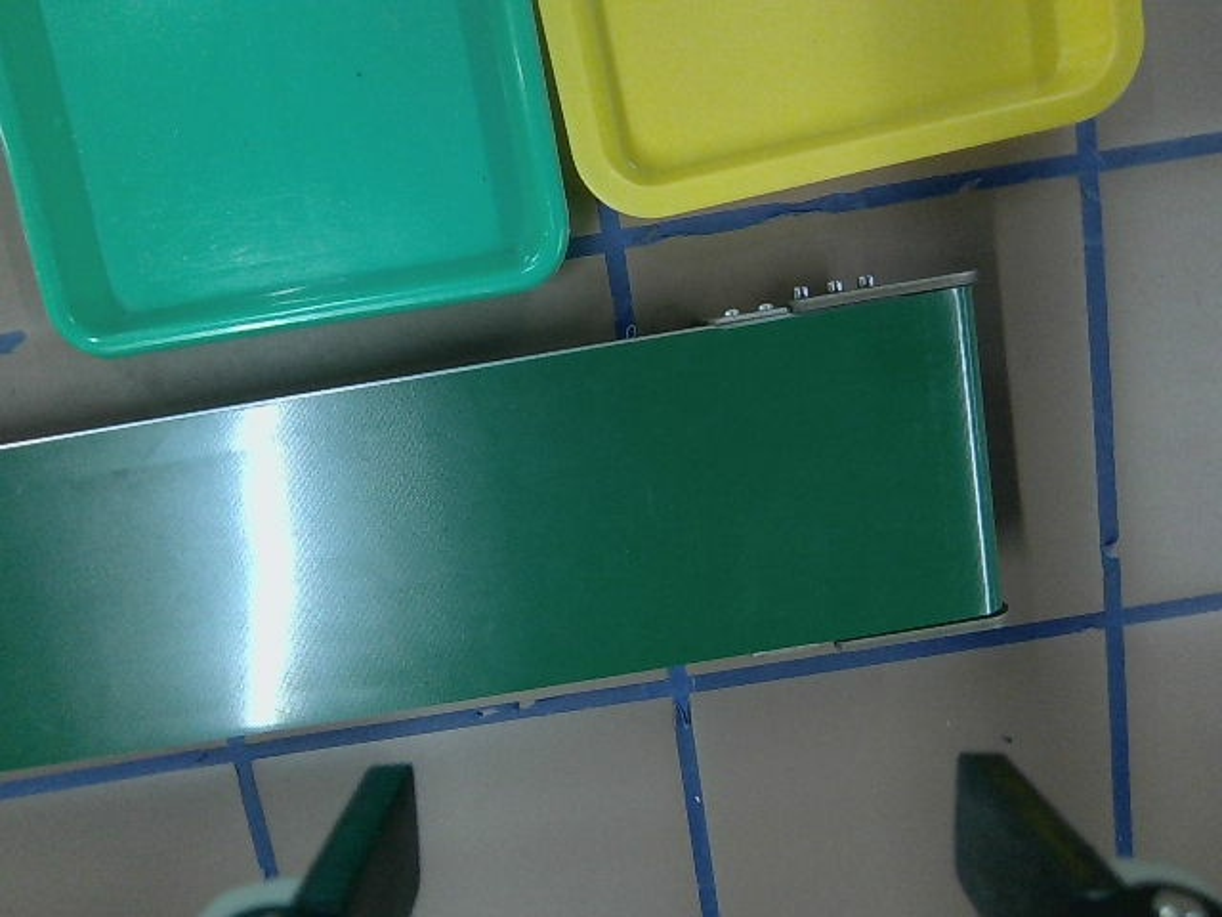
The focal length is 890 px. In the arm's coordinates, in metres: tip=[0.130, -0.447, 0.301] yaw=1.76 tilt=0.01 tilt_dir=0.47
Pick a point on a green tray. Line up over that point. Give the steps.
Green tray: at (235, 167)
Going straight down, the gripper lands at: (642, 526)
Offset right in the image ≈ -0.191 m
Offset up in the image ≈ 0.170 m
Image right, in the arm's axes = (cos(yaw), sin(yaw)) = (cos(1.76), sin(1.76)) = (-0.188, 0.982)
Image up, in the arm's axes = (-sin(yaw), cos(yaw)) = (-0.982, -0.188)
Move = offset right × image right + offset up × image up = -0.191 × (-0.188, 0.982) + 0.170 × (-0.982, -0.188) = (-0.131, -0.220) m
Goal = tip + move = (0.130, -0.447) + (-0.131, -0.220) = (-0.001, -0.667) m
Distance to move = √((-0.131)² + (-0.220)²) = 0.256 m
Already lined up (within 0.02 m)? 0.256 ≥ 0.02, so no
